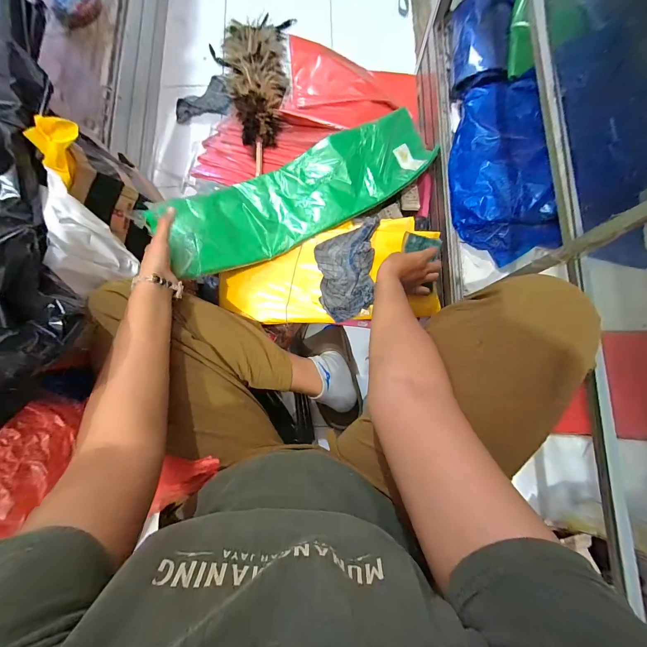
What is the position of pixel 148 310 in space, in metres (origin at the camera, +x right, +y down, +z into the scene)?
(-0.223, -0.017, 0.378)

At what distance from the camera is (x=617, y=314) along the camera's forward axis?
1.841 ft

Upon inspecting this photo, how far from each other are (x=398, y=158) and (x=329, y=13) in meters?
0.564

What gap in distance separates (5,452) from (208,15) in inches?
44.57

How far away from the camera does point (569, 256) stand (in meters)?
0.317

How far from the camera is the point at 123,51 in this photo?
0.673m

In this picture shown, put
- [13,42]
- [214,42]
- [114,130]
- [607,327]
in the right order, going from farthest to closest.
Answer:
1. [214,42]
2. [114,130]
3. [607,327]
4. [13,42]

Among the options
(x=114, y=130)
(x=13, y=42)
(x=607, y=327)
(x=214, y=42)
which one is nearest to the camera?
(x=13, y=42)

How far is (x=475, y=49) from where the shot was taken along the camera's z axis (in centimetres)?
57.6

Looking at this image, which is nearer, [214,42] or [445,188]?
[445,188]

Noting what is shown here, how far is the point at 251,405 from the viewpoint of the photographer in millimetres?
471

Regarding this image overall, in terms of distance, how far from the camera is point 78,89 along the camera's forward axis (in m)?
0.631

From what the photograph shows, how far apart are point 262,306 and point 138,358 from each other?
0.837 feet

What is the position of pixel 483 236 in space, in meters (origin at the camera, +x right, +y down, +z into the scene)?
(0.297, -0.162, 0.550)

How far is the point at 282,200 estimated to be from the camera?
22.74 inches

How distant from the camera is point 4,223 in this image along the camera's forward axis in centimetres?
36.9

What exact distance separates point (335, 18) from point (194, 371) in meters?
1.021

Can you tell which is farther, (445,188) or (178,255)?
(445,188)

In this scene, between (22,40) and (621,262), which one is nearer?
(22,40)

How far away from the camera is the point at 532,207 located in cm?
52.2

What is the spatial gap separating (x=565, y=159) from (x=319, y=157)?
1.328 feet

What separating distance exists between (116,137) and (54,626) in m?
0.817

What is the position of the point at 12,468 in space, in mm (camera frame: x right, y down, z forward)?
(-313, 146, 299)
